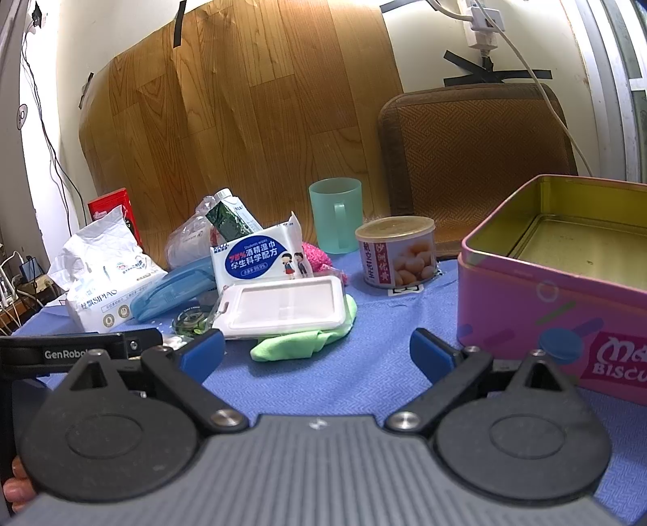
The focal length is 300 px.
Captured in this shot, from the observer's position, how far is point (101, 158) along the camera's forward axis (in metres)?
0.59

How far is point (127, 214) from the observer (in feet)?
1.66

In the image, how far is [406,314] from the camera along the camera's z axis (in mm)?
234

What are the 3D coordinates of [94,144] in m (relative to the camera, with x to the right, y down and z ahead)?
(-0.558, -0.295, 0.574)

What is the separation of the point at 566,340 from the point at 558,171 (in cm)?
44.0

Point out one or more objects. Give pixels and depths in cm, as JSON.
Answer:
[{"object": "green cloth", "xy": [299, 338], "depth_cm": 21.1}, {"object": "white card holder", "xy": [283, 306], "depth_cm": 24.6}]

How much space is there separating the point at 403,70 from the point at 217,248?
0.41 metres

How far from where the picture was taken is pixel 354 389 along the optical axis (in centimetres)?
17.1

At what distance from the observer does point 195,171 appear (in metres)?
0.57

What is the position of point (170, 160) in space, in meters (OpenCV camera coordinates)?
(-0.309, -0.215, 0.570)

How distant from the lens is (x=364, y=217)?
52.1 centimetres

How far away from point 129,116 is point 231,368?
62.9 centimetres

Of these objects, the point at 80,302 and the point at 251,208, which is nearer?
the point at 80,302

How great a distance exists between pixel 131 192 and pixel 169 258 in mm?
240

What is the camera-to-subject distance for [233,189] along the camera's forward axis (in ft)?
1.86

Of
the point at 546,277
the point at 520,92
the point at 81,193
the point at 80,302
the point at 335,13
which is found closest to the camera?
the point at 546,277

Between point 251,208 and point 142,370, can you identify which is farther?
point 251,208

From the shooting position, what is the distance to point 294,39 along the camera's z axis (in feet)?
1.41
